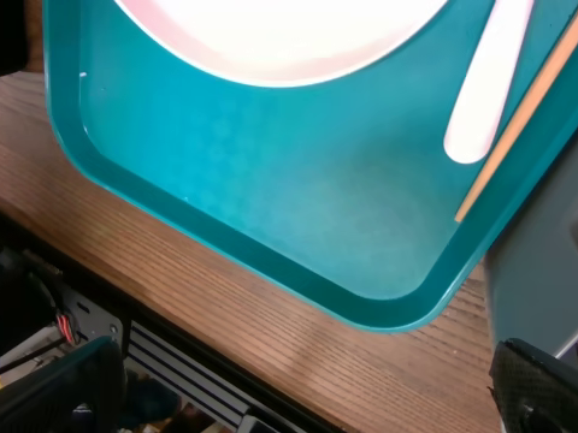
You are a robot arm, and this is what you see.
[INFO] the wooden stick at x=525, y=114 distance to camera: 17.2 centimetres.
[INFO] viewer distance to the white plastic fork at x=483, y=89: 17.2 centimetres.
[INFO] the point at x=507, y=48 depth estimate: 16.3 centimetres.
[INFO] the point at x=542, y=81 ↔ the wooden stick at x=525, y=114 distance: 1.5 centimetres.
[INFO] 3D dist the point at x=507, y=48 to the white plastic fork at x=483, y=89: 1.9 centimetres.
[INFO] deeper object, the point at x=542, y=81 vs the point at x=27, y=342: The point at x=27, y=342.
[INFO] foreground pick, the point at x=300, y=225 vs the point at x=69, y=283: The point at x=300, y=225.
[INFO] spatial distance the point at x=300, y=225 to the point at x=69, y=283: 23.7 centimetres.
